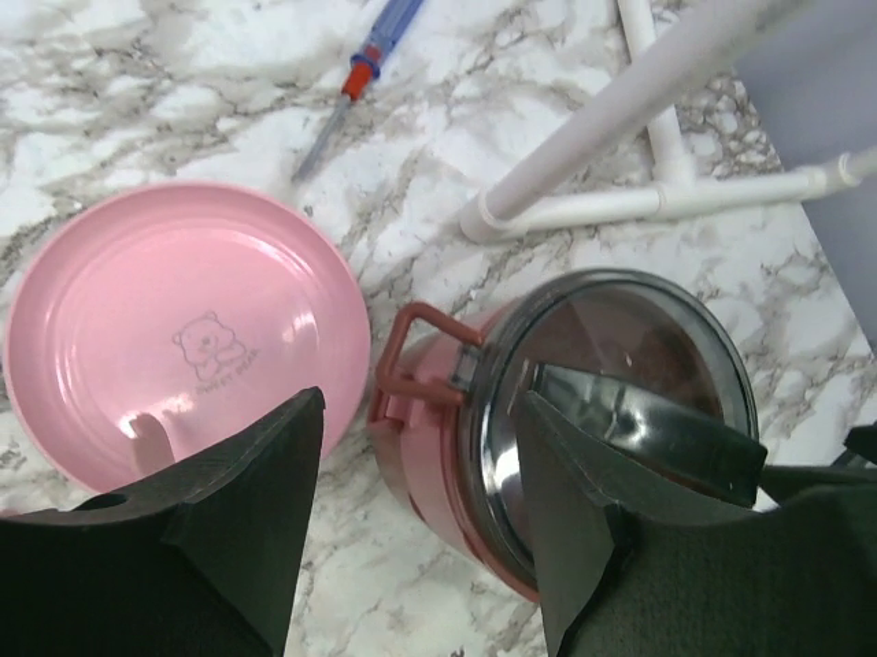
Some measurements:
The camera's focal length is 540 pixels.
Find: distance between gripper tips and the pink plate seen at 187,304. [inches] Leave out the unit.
9.7
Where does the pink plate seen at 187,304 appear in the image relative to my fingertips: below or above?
above
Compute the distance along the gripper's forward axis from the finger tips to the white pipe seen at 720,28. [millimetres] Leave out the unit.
121
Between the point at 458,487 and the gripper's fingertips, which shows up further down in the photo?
the point at 458,487
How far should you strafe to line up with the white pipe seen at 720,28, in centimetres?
10.4 to the right
